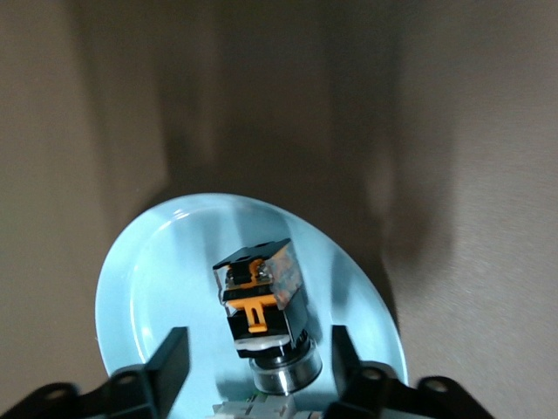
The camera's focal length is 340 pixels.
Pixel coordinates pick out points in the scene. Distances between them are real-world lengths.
distance point (370, 330) to point (8, 298)	278 mm
distance to point (8, 298) minus distance to point (288, 305)	115 mm
depth order point (196, 235) vs point (235, 281) - farther	point (196, 235)
point (196, 235) to point (288, 305) dist	68 mm
